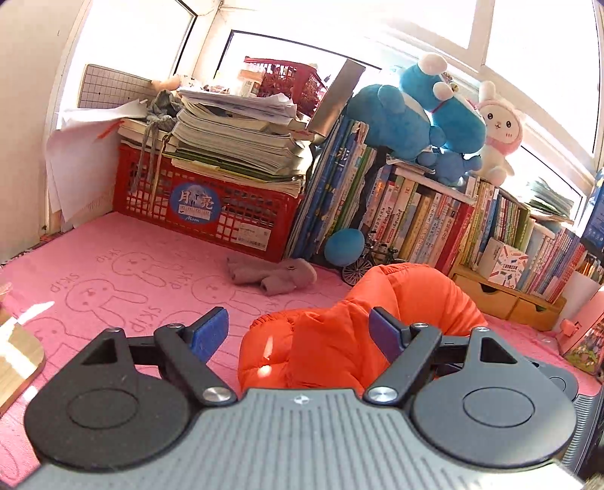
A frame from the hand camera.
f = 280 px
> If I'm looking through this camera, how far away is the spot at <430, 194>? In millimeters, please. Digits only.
546
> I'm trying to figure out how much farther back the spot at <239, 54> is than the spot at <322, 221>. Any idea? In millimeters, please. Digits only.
106
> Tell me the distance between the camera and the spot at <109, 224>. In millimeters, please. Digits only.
427
